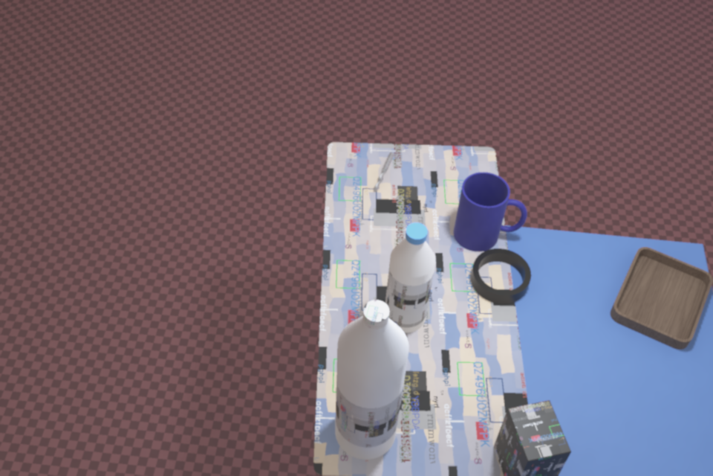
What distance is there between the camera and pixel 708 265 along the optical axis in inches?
103.13

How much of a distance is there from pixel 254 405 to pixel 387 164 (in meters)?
1.002

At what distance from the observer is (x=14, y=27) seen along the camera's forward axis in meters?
3.242

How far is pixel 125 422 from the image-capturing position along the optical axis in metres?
2.226

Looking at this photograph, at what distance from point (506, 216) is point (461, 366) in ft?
4.921

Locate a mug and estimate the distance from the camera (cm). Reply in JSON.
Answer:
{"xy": [481, 220], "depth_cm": 135.6}

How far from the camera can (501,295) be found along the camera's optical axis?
1.337m

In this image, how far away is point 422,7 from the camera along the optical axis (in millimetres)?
3404

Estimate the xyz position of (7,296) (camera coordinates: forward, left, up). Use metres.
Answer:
(2.463, 1.027, -0.172)

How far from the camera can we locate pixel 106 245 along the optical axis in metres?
2.593

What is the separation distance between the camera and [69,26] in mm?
3255

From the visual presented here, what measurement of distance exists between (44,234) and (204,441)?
0.892 meters

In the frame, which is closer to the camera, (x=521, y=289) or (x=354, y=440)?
(x=354, y=440)

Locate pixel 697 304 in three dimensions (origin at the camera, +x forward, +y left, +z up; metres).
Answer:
(1.363, -0.556, -0.108)

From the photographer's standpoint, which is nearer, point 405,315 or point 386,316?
point 386,316

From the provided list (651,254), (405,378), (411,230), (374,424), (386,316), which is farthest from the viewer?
(651,254)

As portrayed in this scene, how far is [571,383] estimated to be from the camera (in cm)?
126.8

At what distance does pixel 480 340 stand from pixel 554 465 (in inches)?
10.38
